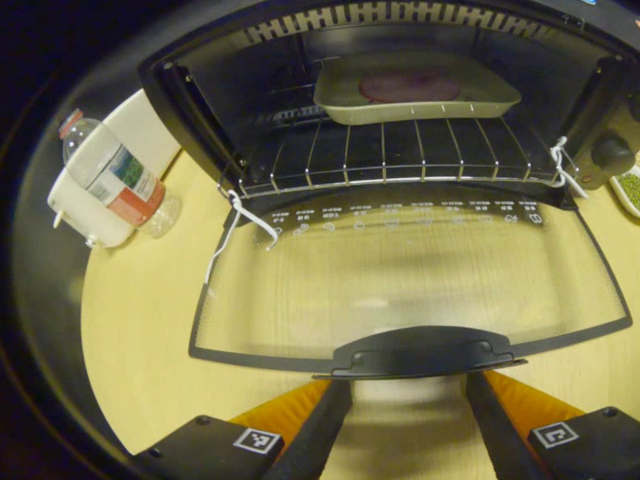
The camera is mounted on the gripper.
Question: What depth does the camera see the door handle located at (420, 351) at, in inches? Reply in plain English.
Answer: The z-distance from the camera to the door handle located at (420, 351) is 4.3in.

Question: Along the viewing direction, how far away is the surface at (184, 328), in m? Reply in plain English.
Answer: The surface at (184, 328) lies at roughly 0.219m from the camera.

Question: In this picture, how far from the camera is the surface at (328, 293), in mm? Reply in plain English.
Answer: The depth of the surface at (328, 293) is 191mm.

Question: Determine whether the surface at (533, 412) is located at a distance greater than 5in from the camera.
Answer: nope

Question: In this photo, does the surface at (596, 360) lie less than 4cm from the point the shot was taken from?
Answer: nope

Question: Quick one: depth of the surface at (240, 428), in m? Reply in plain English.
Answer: The surface at (240, 428) sits 0.074m from the camera.

